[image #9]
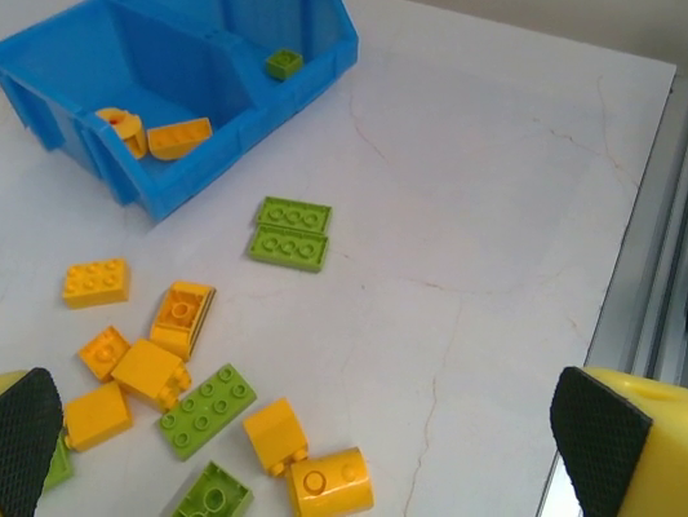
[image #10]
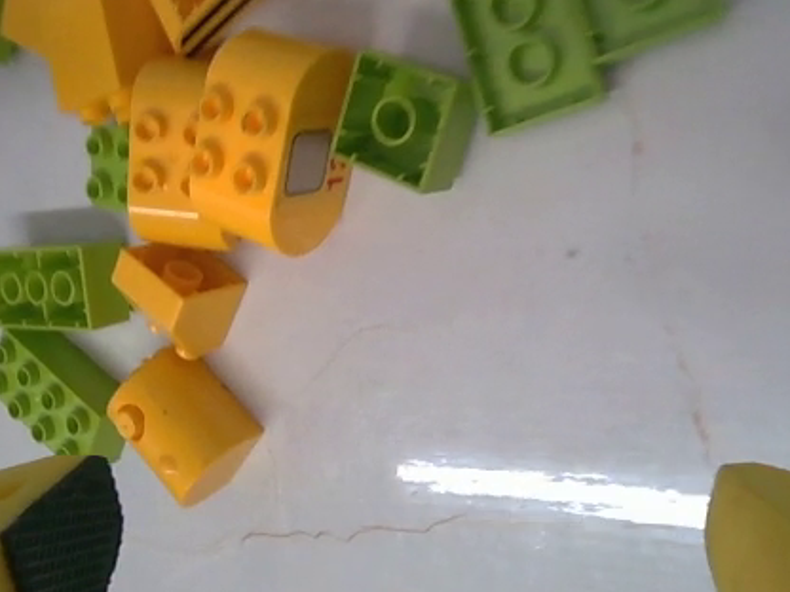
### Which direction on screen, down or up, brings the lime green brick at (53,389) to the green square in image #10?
Up

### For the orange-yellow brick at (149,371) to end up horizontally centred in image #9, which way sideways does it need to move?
Right

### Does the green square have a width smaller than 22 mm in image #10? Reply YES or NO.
NO

